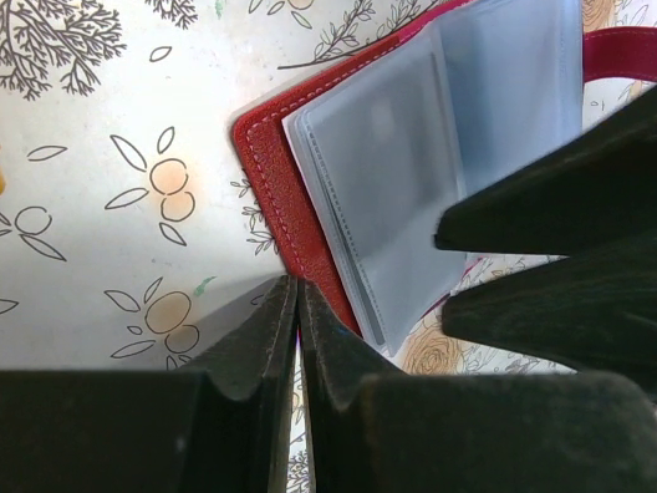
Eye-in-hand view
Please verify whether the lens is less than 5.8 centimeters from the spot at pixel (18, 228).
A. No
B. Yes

A. No

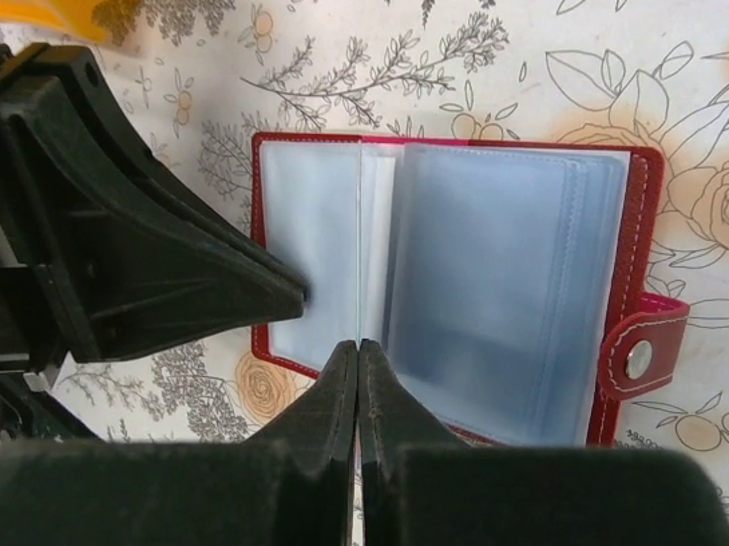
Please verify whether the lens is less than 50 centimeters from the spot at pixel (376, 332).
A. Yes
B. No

A. Yes

